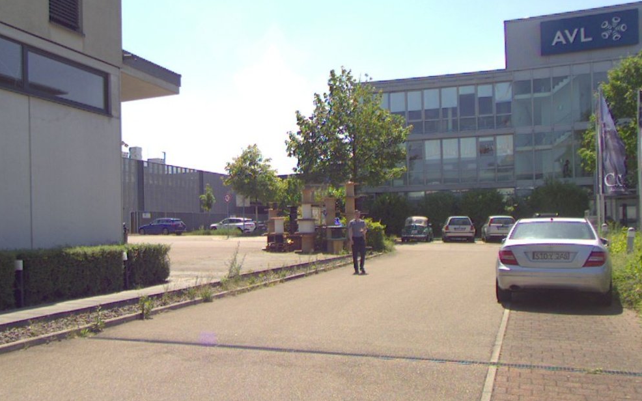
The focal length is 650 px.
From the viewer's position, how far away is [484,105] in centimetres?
5465

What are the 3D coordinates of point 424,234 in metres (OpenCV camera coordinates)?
(5.76, 1.93, 38.75)

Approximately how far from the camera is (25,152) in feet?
37.1

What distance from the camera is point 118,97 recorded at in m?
17.5

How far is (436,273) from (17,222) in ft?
35.7

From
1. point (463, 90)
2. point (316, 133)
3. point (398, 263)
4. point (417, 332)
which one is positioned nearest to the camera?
point (417, 332)

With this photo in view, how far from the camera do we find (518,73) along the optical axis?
48.2 m

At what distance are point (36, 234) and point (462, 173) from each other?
132 feet

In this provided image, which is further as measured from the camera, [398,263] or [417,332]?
[398,263]

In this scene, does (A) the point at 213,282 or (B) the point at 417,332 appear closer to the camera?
(B) the point at 417,332

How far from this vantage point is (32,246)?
11388 millimetres

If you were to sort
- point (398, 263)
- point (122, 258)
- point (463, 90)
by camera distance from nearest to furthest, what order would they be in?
point (122, 258), point (398, 263), point (463, 90)

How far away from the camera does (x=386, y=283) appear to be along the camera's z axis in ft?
49.6

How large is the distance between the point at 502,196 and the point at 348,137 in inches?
436

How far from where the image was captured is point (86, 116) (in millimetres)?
13205

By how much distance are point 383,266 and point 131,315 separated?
38.4 ft

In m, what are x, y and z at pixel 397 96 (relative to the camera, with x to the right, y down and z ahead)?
(5.44, -7.36, 49.67)

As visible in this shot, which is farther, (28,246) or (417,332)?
(28,246)

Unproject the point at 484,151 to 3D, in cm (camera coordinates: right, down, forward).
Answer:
(1267, -368, 5450)

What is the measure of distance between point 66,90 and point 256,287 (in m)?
6.30

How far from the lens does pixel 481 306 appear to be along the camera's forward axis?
1105 centimetres

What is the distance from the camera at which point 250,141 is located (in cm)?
5027

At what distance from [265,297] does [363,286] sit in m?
2.77
